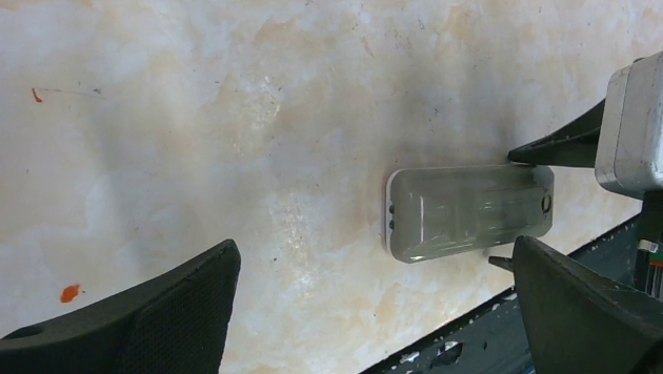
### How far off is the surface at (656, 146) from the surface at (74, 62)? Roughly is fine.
217 millimeters

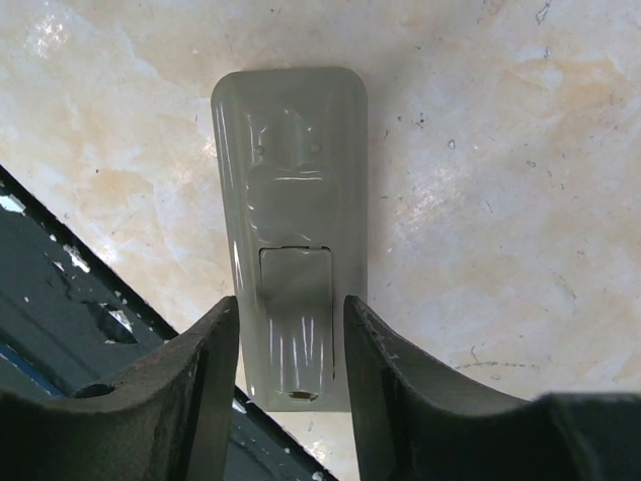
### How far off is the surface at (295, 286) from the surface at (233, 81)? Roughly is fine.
70 millimeters

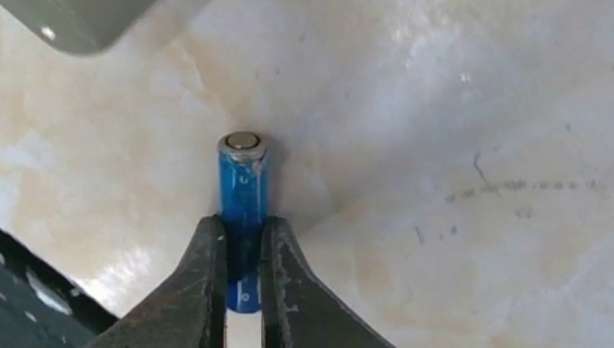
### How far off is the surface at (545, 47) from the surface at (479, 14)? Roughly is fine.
15 millimeters

